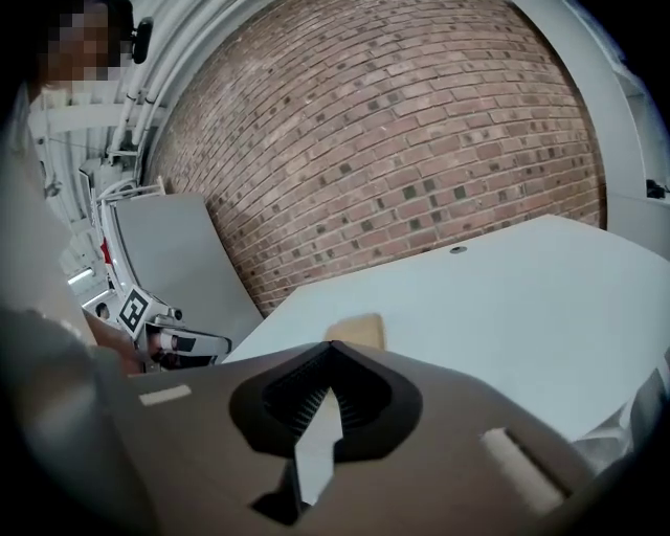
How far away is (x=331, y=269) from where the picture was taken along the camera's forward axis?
726mm

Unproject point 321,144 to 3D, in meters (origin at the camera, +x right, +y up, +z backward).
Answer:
(-0.052, 0.474, -0.526)

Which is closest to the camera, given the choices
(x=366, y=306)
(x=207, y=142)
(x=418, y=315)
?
(x=418, y=315)

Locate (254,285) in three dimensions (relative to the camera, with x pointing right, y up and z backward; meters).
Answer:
(-0.515, -0.120, -0.943)

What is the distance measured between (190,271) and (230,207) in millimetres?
410

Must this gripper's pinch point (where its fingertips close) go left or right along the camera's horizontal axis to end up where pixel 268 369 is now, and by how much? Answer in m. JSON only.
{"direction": "left", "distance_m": 0.028}

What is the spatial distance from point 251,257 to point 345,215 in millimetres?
602

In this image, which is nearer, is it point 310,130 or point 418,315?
point 418,315

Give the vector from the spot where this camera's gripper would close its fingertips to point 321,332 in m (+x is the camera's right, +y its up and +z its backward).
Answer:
(-0.028, -0.116, -0.280)

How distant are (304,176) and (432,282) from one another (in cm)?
60.6

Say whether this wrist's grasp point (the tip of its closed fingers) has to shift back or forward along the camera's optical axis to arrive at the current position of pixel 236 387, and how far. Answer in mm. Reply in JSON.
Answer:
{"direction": "back", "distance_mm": 58}

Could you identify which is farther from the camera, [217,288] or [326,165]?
[217,288]

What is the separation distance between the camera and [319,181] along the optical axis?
58.6 cm

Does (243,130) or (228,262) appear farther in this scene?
(228,262)

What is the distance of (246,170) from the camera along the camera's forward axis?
0.66 meters

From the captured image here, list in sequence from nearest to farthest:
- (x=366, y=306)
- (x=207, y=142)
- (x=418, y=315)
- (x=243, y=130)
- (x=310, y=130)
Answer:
(x=418, y=315)
(x=366, y=306)
(x=310, y=130)
(x=243, y=130)
(x=207, y=142)

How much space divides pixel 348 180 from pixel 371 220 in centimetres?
17.6

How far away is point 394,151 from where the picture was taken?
1.529 feet

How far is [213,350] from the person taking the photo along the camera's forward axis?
7.00 inches

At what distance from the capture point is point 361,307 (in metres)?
0.42

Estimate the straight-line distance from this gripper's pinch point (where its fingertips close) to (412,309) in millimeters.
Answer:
282

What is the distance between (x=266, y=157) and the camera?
60.5 cm

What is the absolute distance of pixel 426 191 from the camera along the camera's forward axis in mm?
486

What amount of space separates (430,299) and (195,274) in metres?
0.96

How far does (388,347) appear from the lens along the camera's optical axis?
0.26 meters

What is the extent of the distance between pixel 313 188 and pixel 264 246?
0.41m

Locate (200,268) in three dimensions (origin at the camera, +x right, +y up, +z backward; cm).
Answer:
(-68.8, -1.0, -66.2)
